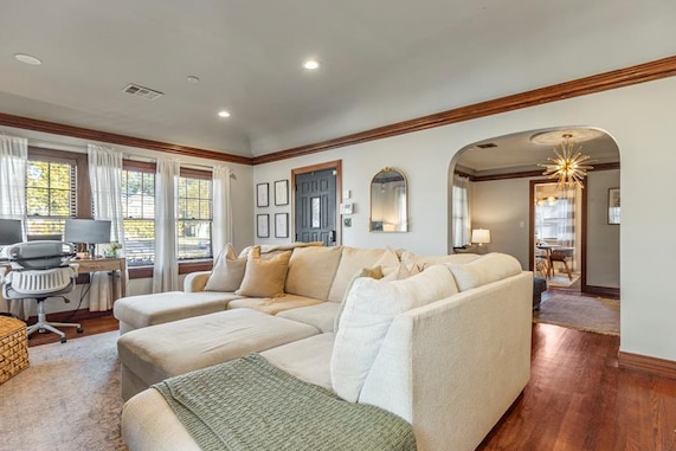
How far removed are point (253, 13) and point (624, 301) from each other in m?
3.69

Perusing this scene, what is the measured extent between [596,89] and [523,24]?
89cm

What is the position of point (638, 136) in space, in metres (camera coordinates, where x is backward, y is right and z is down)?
(-2.71, 2.41, -0.71)

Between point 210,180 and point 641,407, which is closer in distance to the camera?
point 641,407

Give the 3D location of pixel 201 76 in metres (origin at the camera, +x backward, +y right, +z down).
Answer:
(-3.57, -1.39, -1.52)

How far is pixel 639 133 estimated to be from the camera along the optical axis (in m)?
2.70

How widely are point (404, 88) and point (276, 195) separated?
299 centimetres

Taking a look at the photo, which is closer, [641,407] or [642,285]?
[641,407]

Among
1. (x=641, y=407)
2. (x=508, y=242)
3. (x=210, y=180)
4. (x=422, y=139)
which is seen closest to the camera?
(x=641, y=407)

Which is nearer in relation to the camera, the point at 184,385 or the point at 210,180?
the point at 184,385

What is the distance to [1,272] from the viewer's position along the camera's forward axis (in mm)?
3519

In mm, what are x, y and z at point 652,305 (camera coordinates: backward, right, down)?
(-2653, 2494, 638)

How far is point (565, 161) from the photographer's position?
16.4 ft

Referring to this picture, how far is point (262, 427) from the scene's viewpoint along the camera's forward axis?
3.47 ft

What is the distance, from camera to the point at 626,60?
272cm

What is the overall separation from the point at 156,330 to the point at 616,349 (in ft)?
12.8

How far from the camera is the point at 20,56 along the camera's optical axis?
309cm

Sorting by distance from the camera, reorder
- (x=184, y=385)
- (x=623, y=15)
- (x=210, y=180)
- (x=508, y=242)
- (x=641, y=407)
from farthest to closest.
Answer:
(x=508, y=242) > (x=210, y=180) > (x=623, y=15) > (x=641, y=407) > (x=184, y=385)

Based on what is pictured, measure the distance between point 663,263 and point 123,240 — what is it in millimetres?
5848

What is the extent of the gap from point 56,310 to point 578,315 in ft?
22.1

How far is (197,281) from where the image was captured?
144 inches

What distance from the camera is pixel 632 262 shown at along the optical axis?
2727mm

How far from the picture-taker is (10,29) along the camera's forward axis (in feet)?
8.75
